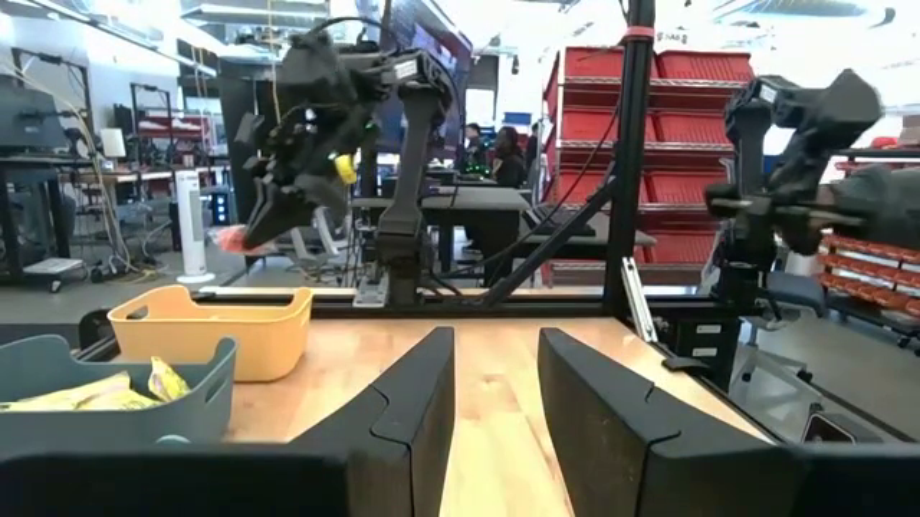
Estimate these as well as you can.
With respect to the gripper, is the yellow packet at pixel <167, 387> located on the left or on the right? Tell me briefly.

That's left.

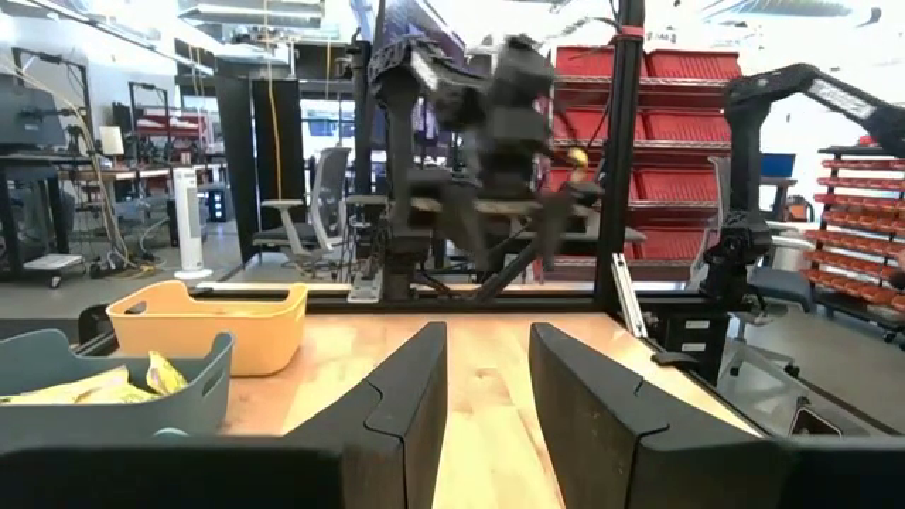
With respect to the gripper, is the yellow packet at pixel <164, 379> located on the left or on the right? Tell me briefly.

That's left.

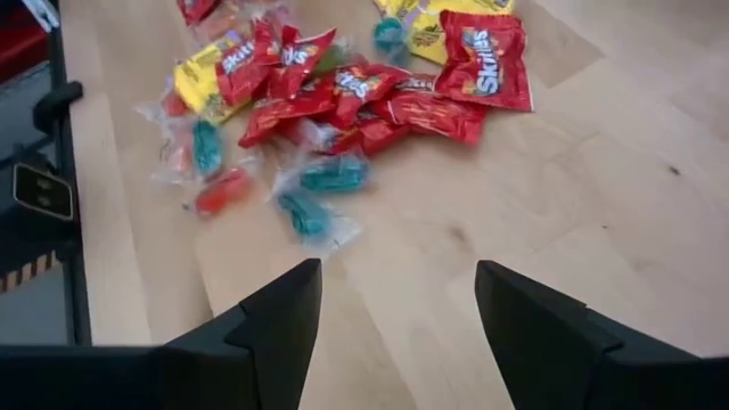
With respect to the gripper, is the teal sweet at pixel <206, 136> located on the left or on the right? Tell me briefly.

That's left.

